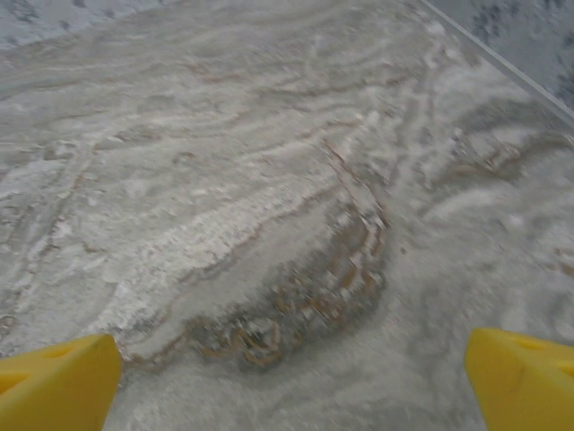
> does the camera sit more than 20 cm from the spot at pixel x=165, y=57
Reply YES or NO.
YES
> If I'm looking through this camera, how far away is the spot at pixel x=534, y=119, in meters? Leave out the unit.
0.216
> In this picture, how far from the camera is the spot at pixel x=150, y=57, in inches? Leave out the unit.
13.0
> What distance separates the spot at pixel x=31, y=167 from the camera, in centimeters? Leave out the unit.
25.8
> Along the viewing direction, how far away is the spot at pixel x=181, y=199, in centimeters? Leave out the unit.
21.8
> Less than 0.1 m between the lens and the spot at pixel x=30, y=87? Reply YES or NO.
NO
